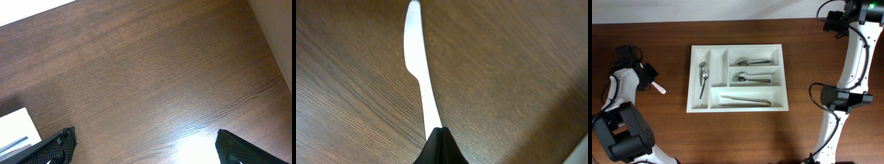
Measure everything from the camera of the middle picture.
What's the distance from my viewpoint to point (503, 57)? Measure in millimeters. Depth: 173 millimeters.
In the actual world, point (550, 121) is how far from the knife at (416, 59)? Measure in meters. Around 0.187 meters, point to point.
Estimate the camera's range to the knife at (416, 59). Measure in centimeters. Around 16.0 centimeters.
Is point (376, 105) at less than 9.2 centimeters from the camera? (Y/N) N.
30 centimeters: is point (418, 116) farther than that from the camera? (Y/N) N.
